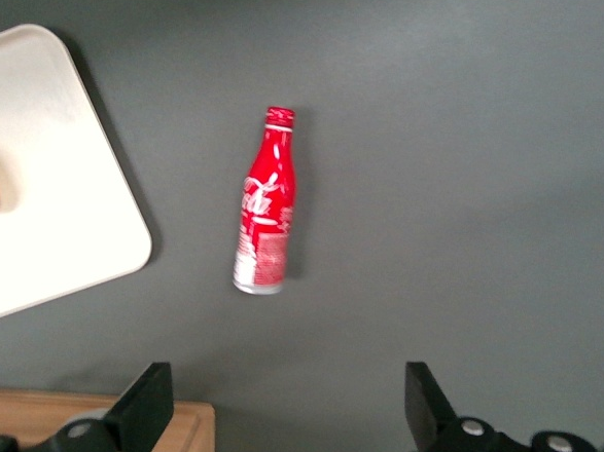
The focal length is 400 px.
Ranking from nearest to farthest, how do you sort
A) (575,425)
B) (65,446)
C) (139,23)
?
(65,446) < (139,23) < (575,425)

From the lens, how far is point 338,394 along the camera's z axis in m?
0.48

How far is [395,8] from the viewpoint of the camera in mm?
392

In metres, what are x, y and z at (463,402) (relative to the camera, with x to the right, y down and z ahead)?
(0.198, 0.217, 0.475)

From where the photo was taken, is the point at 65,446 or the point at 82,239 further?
the point at 82,239

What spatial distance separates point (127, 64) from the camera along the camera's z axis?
41.0 centimetres

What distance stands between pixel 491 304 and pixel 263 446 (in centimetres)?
33.0

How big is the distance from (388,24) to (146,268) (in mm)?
368

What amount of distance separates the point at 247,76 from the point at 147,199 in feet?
0.56

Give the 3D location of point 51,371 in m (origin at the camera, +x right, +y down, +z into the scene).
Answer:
(-0.306, 0.178, 0.483)

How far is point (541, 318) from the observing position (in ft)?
1.48

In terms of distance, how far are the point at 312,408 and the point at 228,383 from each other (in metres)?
0.11

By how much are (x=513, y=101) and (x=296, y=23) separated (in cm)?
23.6

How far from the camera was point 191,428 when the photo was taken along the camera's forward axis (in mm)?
446

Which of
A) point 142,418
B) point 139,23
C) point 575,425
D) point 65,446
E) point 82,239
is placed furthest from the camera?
point 575,425

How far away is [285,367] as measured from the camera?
0.47 m

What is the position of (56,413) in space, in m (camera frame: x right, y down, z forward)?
(-0.284, 0.217, 0.454)

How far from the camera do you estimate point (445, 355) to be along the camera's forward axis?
0.46 meters

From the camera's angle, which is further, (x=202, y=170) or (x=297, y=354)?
(x=297, y=354)

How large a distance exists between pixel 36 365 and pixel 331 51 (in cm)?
50.2

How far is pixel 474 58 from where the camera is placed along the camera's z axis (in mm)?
398

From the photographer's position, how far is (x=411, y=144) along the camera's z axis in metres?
0.42

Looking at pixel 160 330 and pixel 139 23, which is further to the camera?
pixel 160 330
